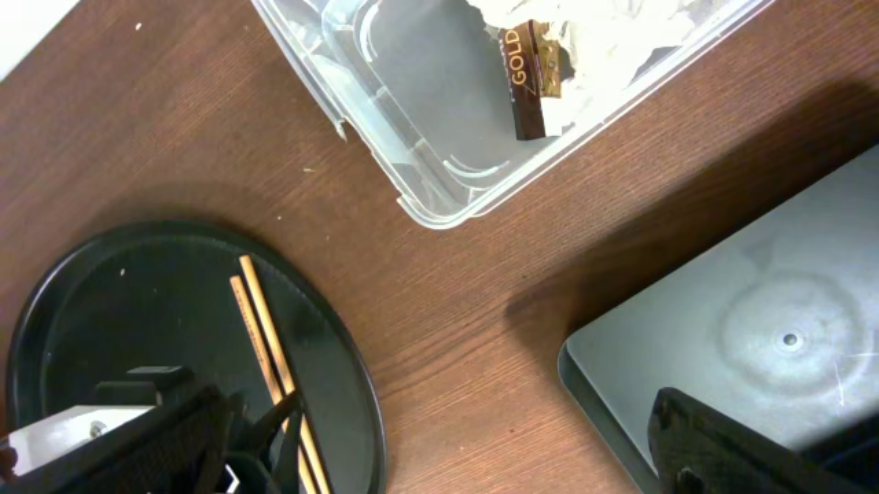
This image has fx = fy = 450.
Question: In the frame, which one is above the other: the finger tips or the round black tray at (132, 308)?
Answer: The round black tray at (132, 308).

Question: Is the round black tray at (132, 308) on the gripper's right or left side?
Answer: Left.

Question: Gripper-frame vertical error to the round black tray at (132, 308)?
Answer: Down: 0.140 m.

